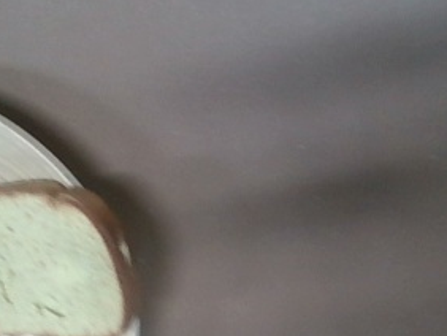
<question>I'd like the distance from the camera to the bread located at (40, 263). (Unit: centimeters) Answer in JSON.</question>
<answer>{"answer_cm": 39.8}</answer>
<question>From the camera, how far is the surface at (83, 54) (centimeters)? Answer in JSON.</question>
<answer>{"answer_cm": 39.8}</answer>
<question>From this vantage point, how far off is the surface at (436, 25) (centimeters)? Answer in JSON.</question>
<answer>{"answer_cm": 34.4}</answer>
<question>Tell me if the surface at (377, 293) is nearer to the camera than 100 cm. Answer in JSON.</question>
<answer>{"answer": true}</answer>
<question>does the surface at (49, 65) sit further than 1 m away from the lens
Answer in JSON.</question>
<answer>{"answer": false}</answer>
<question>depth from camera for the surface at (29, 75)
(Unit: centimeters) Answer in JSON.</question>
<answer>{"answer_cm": 41.2}</answer>
